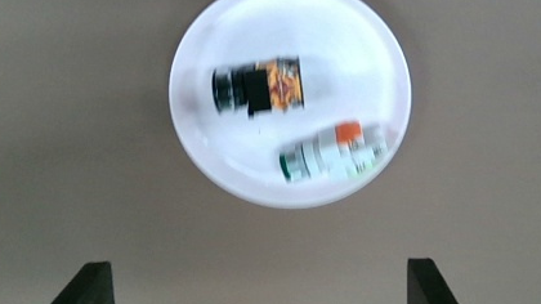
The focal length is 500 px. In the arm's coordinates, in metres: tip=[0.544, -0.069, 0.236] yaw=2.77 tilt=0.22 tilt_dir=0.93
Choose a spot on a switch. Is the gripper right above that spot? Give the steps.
Switch: pixel (255, 86)
Going straight down, the gripper lands at: (291, 74)
Offset right in the image ≈ -0.026 m
Offset up in the image ≈ -0.008 m
Image right, in the arm's axes = (cos(yaw), sin(yaw)) = (cos(2.77), sin(2.77)) = (-0.932, 0.363)
Image up, in the arm's axes = (-sin(yaw), cos(yaw)) = (-0.363, -0.932)
Move = offset right × image right + offset up × image up = -0.026 × (-0.932, 0.363) + (-0.008) × (-0.363, -0.932) = (0.027, -0.002) m
Target = tip + move = (0.544, -0.069) + (0.027, -0.002) = (0.571, -0.071) m
Length of the move = √(0.027² + (-0.002)²) = 0.027 m
Lined up (within 0.02 m)? 0.027 ≥ 0.02, so no
